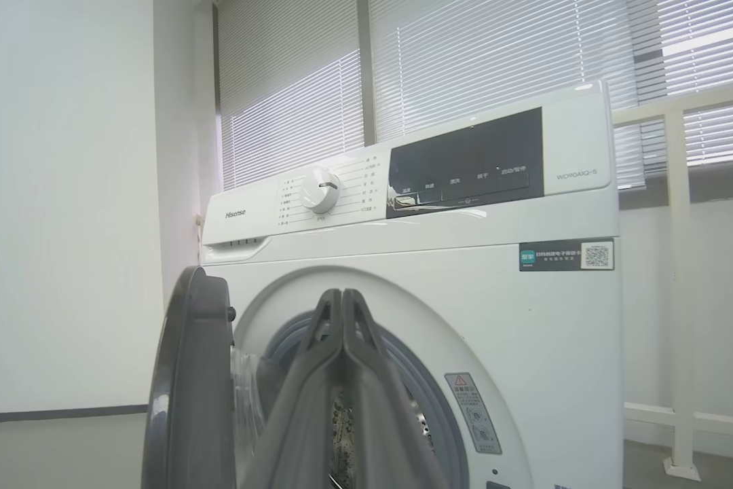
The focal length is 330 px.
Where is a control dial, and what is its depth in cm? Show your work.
Location: (320, 190)
Opposite edges: (308, 209), (331, 173)
Apparent span = √((331 − 308)² + (209 − 173)²) = 43 px
Actual span ≈ 5.5 cm
Distance = focal length × actual span ÷ apparent span = 330 × 5.5 ÷ 43 = 42.2 cm
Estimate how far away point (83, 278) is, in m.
1.705
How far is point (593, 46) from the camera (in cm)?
112.6
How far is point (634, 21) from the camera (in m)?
1.050
